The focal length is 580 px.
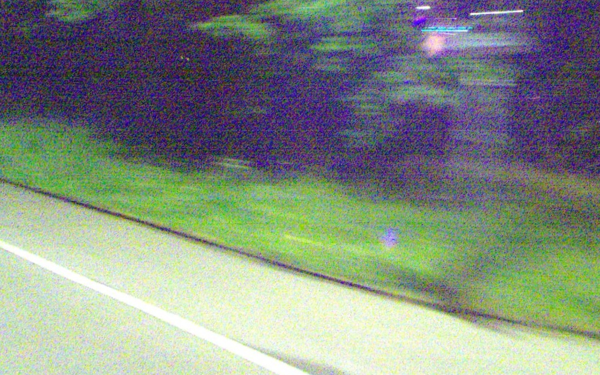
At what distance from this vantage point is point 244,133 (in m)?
19.2

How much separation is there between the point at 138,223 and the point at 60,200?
1771mm

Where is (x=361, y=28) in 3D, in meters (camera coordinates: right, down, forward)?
(0.99, -2.43, 9.14)

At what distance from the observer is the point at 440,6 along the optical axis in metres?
5.41

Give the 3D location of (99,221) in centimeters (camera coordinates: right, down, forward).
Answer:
(-241, 39, 767)

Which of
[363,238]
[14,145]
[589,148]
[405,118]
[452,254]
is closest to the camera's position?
[452,254]

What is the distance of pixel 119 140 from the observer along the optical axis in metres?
13.8

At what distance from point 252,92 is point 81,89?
17.9 m

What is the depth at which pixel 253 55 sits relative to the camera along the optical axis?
408 inches

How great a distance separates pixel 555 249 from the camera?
6.17 metres

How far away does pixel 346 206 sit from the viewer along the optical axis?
338 inches

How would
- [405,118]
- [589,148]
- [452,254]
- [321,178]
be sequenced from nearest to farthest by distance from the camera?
[452,254] → [405,118] → [321,178] → [589,148]

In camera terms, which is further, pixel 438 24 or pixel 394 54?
pixel 394 54

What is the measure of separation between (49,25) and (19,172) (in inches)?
148

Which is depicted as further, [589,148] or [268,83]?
[589,148]

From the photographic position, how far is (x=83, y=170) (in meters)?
10.4

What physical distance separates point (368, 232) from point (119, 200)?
3.63 meters

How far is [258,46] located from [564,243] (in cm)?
613

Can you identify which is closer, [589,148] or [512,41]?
[512,41]

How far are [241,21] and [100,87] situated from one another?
57.6 ft

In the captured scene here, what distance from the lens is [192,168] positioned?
11.2 meters

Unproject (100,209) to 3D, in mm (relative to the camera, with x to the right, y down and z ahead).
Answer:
(-2684, 269, 8580)

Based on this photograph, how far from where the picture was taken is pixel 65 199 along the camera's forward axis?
9111mm
